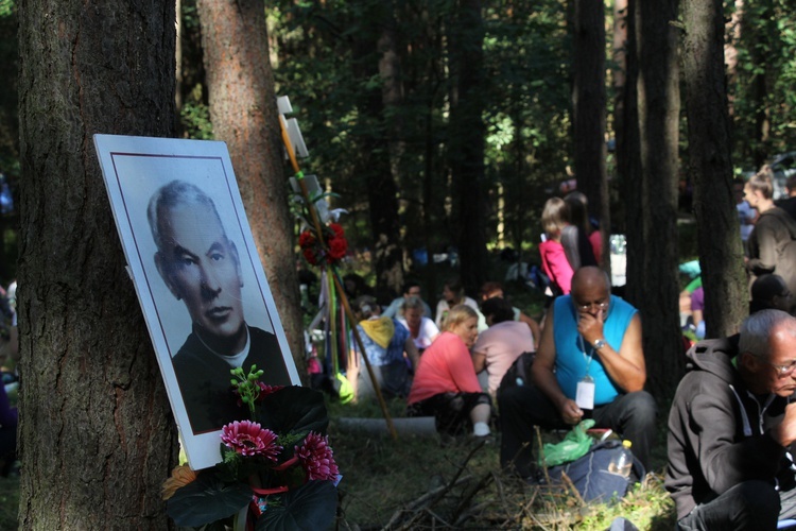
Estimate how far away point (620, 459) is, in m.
5.098
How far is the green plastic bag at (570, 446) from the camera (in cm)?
527.7
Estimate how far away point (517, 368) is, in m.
6.221
